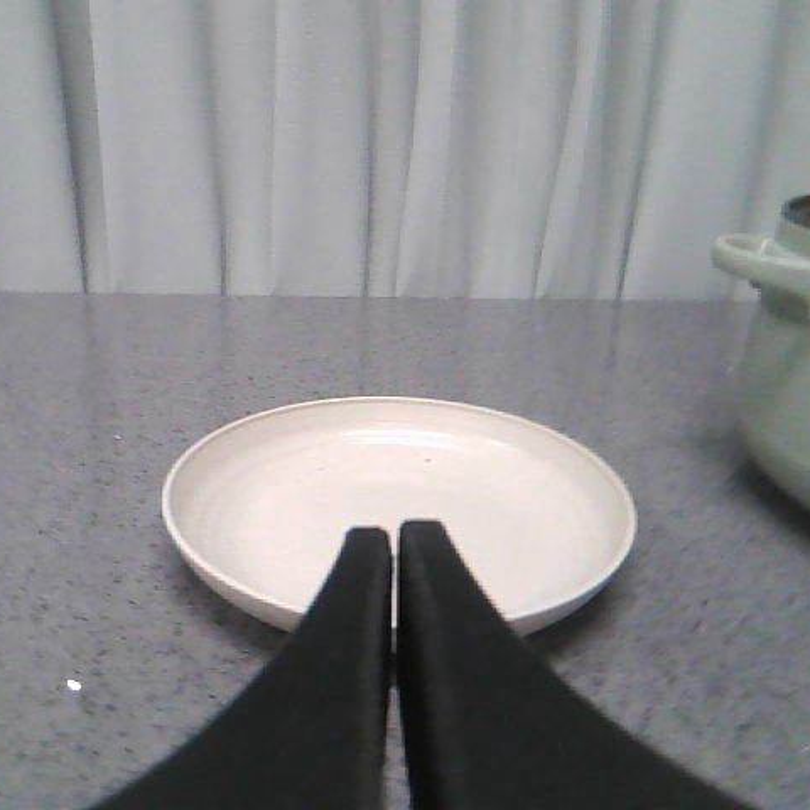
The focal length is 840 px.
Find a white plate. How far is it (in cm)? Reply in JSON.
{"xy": [265, 496], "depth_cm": 38.3}
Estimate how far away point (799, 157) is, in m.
0.777
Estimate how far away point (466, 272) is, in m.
0.783
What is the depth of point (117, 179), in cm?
71.5
